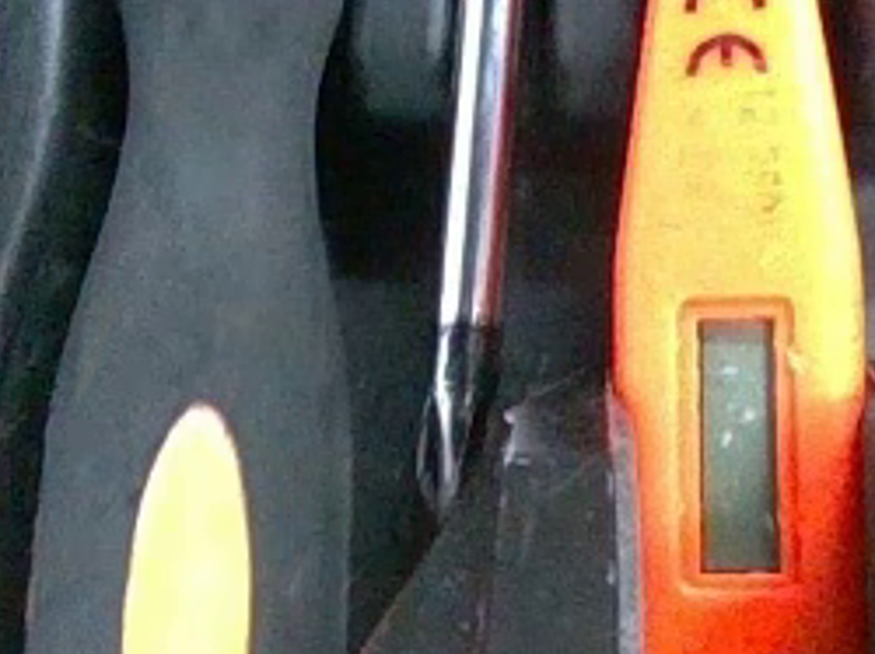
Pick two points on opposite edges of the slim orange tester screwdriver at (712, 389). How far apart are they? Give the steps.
Real span ≈ 1.6 cm
Edge pixels: (614, 393), (862, 385)
Apparent span = √((862 − 614)² + (393 − 385)²) = 248 px
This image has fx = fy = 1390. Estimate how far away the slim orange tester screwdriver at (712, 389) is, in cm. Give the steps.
Distance = focal length × real span / apparent span = 1390 × 1.6 / 248 = 9.0 cm
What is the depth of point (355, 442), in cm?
10.7
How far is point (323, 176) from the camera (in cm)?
11.3
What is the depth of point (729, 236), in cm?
9.1
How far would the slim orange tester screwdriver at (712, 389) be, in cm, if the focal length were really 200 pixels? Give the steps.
Distance = focal length × real span / apparent span = 200 × 1.6 / 248 = 1.3 cm
